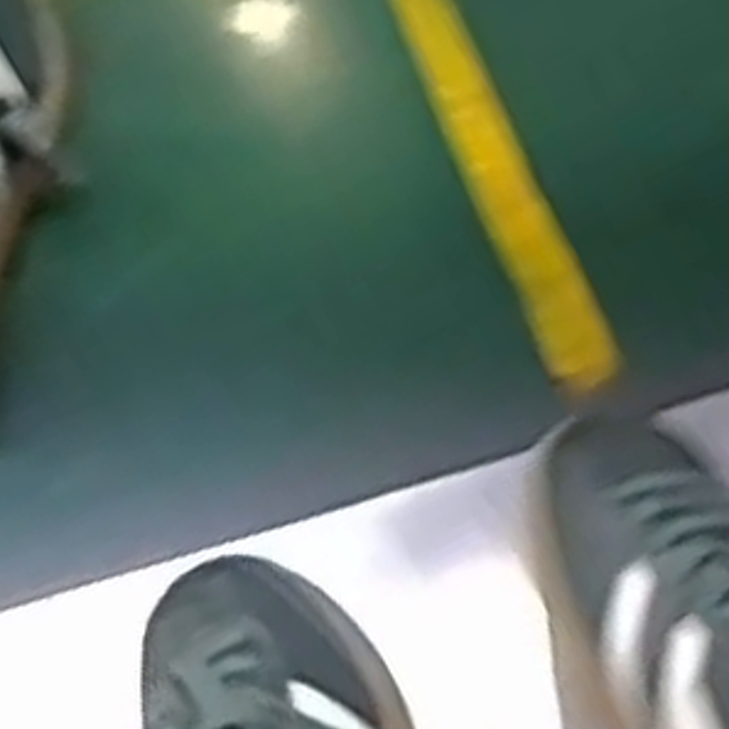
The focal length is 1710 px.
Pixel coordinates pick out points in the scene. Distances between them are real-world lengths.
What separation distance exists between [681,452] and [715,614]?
104mm

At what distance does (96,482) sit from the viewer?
789 millimetres

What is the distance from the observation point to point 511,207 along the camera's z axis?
77.9 cm

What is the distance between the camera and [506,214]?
0.776 m

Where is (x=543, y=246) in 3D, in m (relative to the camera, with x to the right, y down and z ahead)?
(0.079, -0.052, 0.758)

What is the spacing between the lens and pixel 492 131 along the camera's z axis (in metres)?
0.807

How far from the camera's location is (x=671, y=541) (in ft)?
1.742

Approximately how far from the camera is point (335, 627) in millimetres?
557

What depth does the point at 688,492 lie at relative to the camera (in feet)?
1.827

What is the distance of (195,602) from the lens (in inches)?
22.79

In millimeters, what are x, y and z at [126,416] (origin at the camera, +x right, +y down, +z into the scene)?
(-110, 24, 805)

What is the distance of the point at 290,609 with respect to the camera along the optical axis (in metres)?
0.555

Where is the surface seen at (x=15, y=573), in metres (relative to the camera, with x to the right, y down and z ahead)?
(-0.152, 0.092, 0.759)
